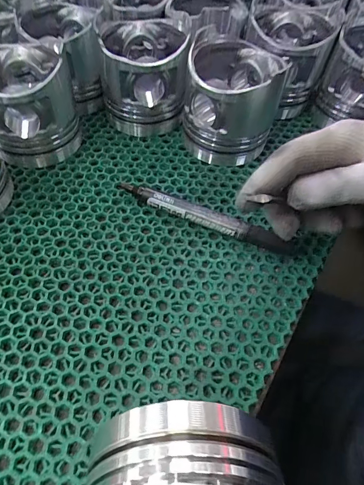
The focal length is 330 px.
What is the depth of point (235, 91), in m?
0.282
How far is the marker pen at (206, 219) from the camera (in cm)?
29.2
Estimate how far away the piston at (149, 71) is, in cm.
35.0
